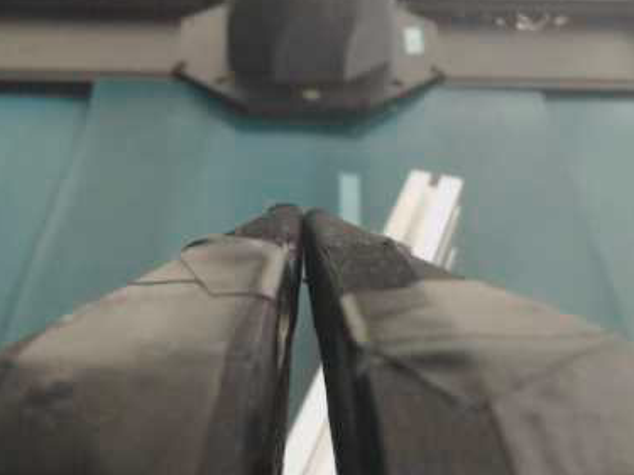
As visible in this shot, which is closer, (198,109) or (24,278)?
(24,278)

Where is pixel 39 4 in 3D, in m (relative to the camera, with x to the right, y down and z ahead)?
(-0.226, -0.190, 0.871)

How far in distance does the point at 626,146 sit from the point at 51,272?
1.293ft

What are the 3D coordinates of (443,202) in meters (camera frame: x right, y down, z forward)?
(0.072, -0.020, 0.611)

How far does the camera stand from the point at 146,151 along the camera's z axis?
0.690 m

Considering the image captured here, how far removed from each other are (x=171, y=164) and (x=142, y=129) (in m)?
0.054

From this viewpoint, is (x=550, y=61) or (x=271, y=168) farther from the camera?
(x=550, y=61)

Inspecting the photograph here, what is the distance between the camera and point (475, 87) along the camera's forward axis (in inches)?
30.43

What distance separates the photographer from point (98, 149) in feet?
2.273

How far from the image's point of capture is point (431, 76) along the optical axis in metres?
0.764

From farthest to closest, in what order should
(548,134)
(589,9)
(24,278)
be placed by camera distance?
(589,9)
(548,134)
(24,278)

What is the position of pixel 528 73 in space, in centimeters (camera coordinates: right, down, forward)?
(15.8, -12.3, 80.1)

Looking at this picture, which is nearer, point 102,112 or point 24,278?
point 24,278

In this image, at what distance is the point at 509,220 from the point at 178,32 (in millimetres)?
342

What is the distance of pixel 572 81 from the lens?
794mm

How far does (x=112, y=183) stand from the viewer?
0.657 meters

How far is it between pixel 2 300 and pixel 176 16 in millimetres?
370

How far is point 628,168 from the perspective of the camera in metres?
0.709

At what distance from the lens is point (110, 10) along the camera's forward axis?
0.873 m

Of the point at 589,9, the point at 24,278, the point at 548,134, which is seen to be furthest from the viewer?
the point at 589,9

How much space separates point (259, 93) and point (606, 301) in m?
0.281

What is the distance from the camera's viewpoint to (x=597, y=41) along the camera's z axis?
0.858 meters

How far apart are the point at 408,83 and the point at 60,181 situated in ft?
0.810
